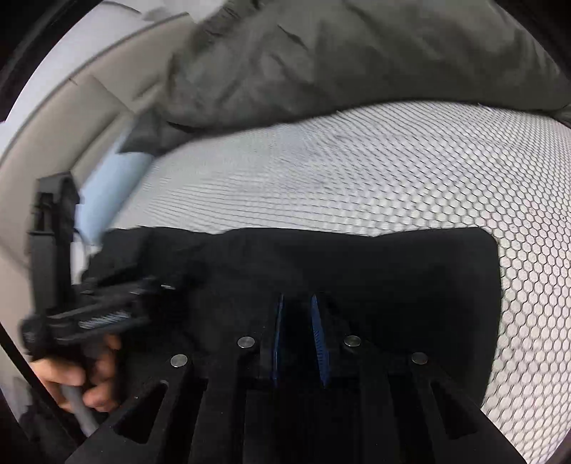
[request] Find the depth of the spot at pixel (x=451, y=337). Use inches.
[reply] Around 3.4 inches.
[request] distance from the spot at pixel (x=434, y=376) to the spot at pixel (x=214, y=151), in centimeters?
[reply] Around 43.9 centimeters.
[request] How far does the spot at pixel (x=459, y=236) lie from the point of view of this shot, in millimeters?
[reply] Around 113 millimeters.
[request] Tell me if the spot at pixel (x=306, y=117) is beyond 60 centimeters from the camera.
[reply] No.
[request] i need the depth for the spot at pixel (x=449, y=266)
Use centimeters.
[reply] Around 10.7 centimeters.
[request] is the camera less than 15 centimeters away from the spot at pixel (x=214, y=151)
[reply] No.
